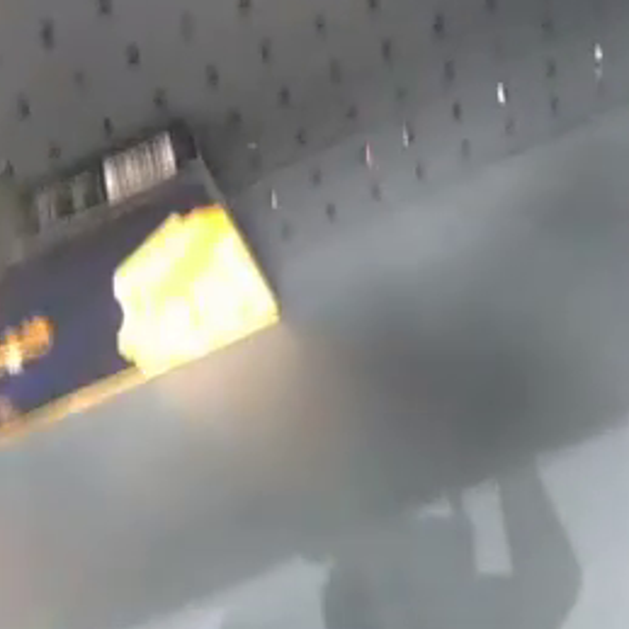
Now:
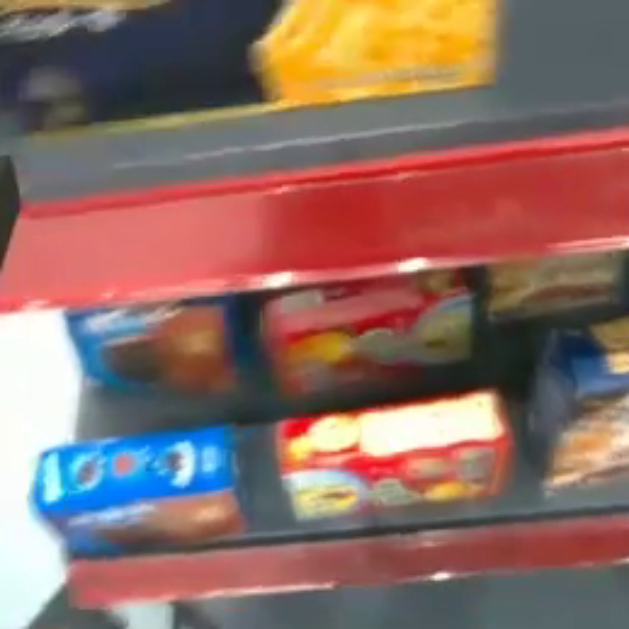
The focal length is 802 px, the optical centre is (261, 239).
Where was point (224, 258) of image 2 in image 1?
out of view
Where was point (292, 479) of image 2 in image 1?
out of view
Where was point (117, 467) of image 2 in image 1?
out of view
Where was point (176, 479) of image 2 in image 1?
out of view
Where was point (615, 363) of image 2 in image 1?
out of view
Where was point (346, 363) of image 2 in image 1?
out of view
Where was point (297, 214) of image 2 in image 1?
out of view
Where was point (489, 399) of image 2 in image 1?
out of view
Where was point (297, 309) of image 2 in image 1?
out of view
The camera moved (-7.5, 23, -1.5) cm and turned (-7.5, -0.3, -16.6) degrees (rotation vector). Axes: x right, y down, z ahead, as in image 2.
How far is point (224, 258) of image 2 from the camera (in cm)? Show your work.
In image 1: out of view, so can't triangulate
Depth ≈ 27.9 cm
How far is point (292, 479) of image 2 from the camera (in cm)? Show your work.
In image 1: out of view, so can't triangulate
Depth ≈ 54.8 cm
